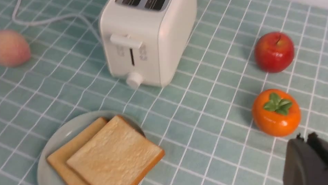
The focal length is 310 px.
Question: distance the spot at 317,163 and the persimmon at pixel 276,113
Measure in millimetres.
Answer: About 466 mm apart.

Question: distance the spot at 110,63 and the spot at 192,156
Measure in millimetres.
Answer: About 237 mm apart.

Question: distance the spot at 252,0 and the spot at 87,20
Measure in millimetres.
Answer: About 423 mm apart.

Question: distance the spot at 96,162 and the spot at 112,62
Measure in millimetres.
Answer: About 191 mm apart.

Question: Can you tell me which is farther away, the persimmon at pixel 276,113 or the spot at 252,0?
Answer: I'd go with the spot at 252,0.

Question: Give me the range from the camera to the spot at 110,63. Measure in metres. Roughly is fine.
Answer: Around 0.61 m.

